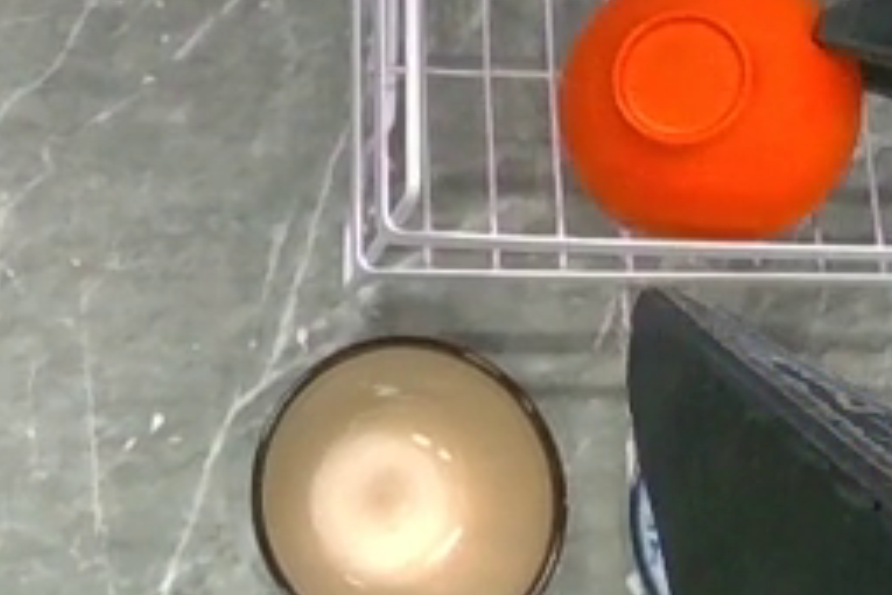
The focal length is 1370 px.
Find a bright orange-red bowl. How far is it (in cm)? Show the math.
Position in the image: (711, 117)
Endpoints: (561, 99), (858, 99)
Span in the image = 858 - 561 = 297 px
True span ≈ 10.5 cm
Depth = focal length * true span / span in the image = 1370 * 10.5 / 297 = 48.4 cm
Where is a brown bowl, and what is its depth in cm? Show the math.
Position in the image: (411, 491)
Endpoints: (253, 498), (564, 498)
Span in the image = 564 - 253 = 311 px
True span ≈ 11.1 cm
Depth = focal length * true span / span in the image = 1370 * 11.1 / 311 = 48.9 cm
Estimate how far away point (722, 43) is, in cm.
48.3
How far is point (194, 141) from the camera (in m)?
0.578
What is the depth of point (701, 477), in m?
0.118
